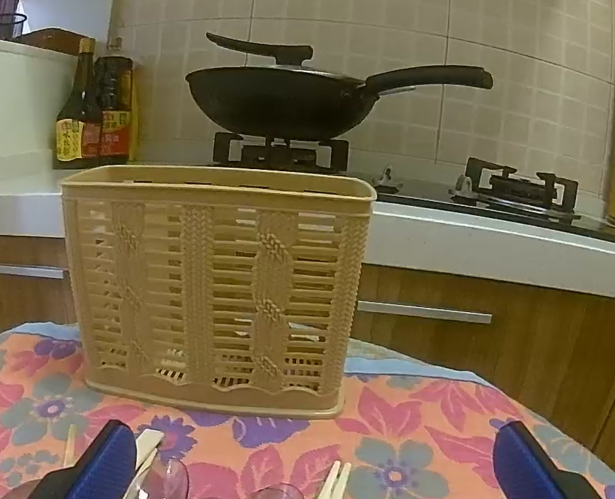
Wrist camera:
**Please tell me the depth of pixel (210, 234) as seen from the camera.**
Estimated at 23.3 centimeters.

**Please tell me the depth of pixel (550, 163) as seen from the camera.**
Estimated at 94.1 centimeters.

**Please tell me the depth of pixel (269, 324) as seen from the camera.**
Estimated at 25.1 centimeters.

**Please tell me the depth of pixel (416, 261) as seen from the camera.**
Estimated at 41.3 centimeters.

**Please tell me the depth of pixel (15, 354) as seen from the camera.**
Estimated at 29.4 centimeters.

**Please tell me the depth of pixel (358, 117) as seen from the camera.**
Estimated at 66.2 centimeters.

